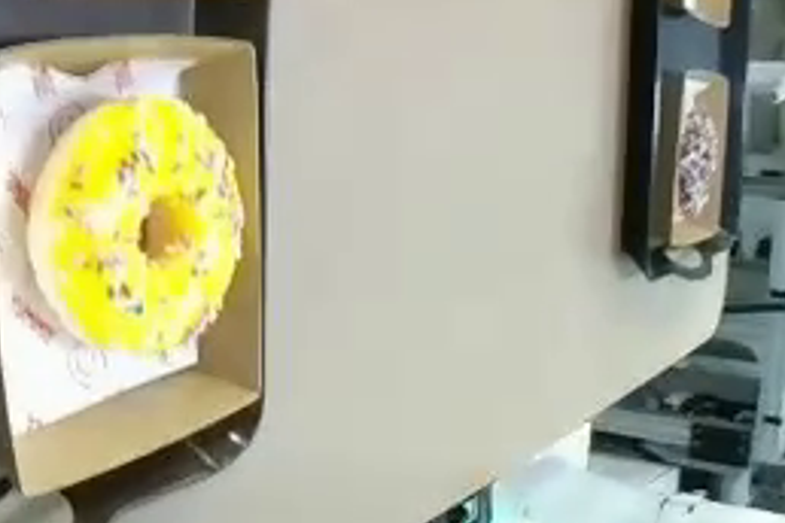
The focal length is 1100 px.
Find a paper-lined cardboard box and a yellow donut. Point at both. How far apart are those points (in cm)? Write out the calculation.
Paper-lined cardboard box: pixel (47, 457), depth ≈ 36.4 cm
Yellow donut: pixel (135, 205), depth ≈ 36.8 cm
Offset across the image ≈ 9.3 cm
Depth offset = 36.8 - 36.4 = 0.4 cm
Straight-line distance = √(offset across the image² + depth offset²) = √(9.3² + 0.4²) = 9.3 cm
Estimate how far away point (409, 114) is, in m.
0.587
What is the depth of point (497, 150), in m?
0.679
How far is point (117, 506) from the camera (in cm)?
39.4
